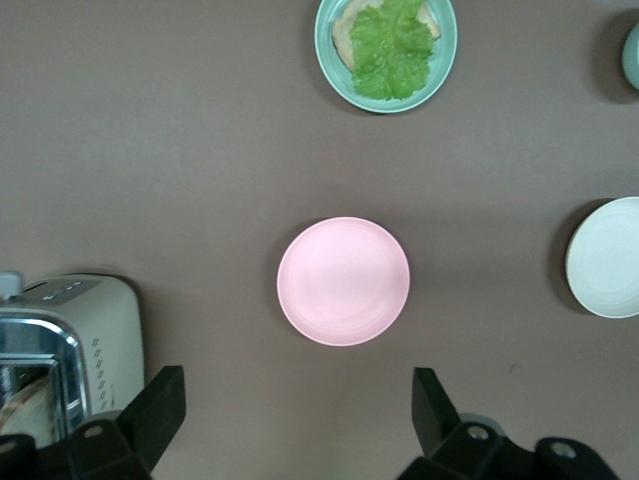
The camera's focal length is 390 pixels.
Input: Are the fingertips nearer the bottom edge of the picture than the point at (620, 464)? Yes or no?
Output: No
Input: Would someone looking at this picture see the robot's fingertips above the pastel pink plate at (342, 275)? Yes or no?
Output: No
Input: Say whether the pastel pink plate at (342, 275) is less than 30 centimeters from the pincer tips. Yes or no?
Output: No
